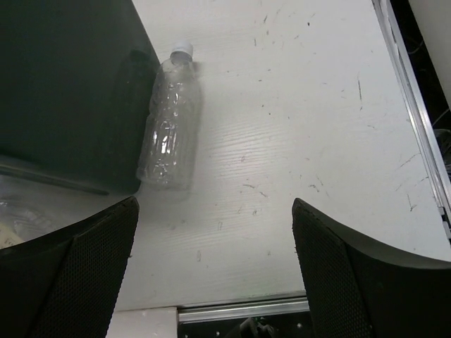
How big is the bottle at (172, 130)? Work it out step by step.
Real size ≈ 20.9 cm
Edges: (161, 188), (189, 44)
Apparent size = √((189 - 161)² + (188 - 44)²) = 147 px
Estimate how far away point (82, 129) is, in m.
0.249
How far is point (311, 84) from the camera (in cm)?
39.8
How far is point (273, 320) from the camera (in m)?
0.326
